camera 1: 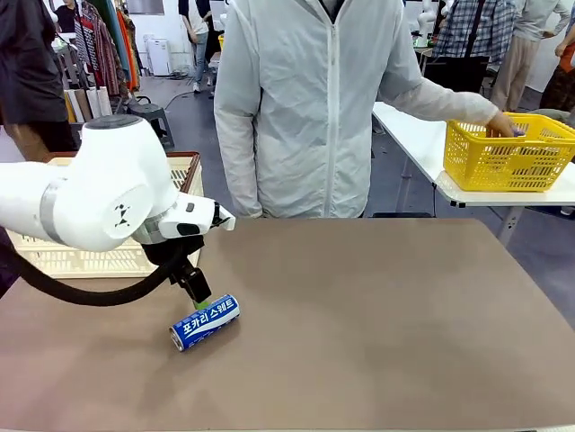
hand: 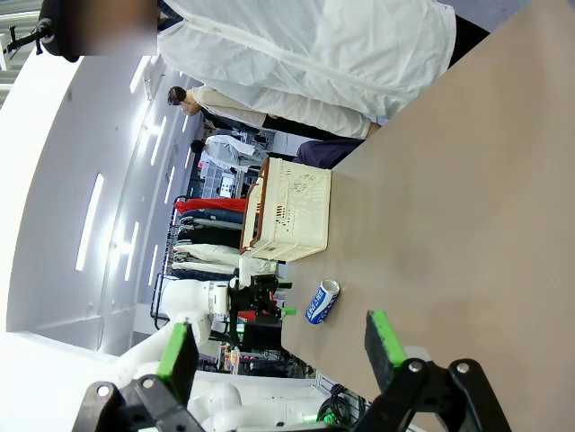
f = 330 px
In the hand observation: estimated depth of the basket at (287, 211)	35.7 inches.
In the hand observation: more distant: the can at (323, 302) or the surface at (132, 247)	The surface at (132, 247).
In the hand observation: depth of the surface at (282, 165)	36.1 inches.
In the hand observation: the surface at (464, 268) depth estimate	16.0 inches.
